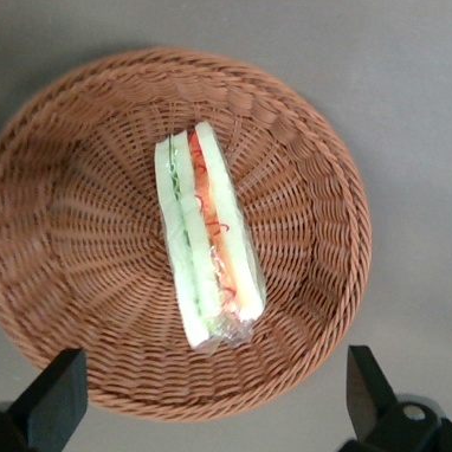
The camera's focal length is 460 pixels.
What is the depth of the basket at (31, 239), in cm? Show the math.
Actual size ≈ 29.0 cm
Opposite edges: (5, 129), (341, 337)
Size in the image = √((341 - 5)² + (337 - 129)²) = 395 px
Depth = focal length · actual size / size in the image = 460 · 29.0 / 395 = 33.8 cm
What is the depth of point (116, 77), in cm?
31.0
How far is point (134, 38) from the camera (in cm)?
35.6
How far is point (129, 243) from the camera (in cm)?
37.7
